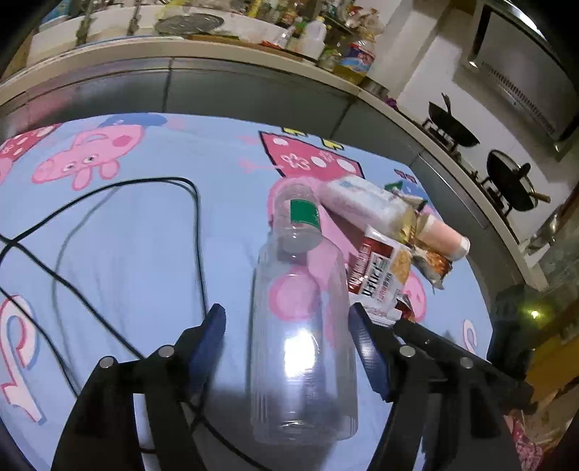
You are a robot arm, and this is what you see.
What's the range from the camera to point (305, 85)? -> Roughly 61.5 cm.
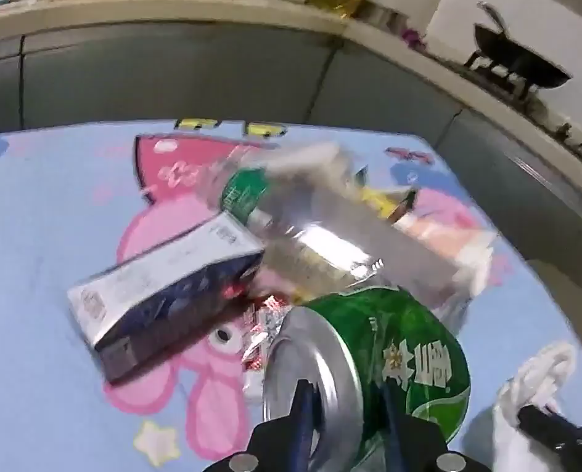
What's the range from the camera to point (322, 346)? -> Roughly 11.9 cm.
